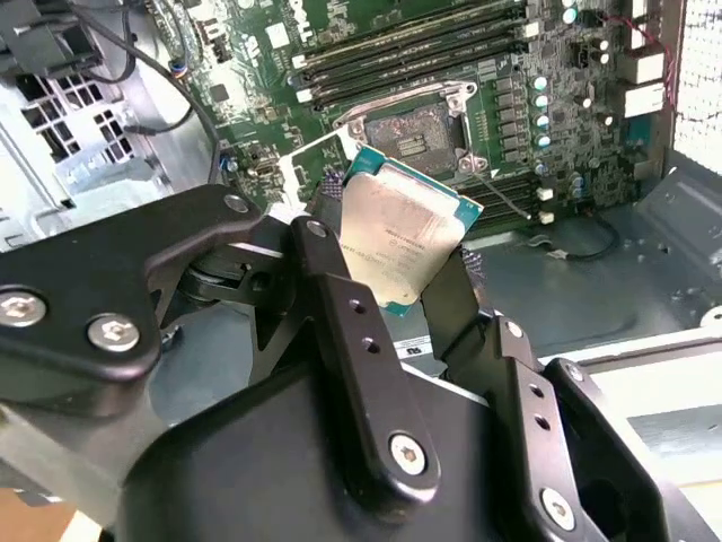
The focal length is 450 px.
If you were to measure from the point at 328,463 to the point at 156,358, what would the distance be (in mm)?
29

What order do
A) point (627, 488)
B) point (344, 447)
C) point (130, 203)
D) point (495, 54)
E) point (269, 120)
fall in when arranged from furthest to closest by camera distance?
point (269, 120) → point (495, 54) → point (130, 203) → point (627, 488) → point (344, 447)

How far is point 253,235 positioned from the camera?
106mm

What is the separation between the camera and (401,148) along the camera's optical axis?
32.9cm

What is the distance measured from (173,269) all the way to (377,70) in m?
0.256

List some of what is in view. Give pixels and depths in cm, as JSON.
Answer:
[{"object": "open socket", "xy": [416, 132], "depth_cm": 32.1}, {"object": "cpu", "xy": [397, 237], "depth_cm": 14.0}]

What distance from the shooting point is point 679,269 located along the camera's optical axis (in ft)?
0.853

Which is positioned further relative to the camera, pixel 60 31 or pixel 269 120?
pixel 269 120

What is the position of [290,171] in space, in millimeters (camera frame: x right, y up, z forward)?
(-45, 64, 295)

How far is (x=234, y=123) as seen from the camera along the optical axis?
0.324 metres

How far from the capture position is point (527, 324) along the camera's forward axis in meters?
0.275

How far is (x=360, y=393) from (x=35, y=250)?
0.178ft

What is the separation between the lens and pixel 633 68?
0.907 ft

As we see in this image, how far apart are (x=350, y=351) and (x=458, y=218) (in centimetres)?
8.2

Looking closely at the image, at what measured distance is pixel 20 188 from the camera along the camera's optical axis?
265 mm

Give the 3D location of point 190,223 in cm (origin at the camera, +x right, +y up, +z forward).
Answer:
(-3.4, 0.9, 9.1)

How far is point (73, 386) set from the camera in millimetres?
57

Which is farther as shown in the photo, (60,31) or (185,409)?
(185,409)
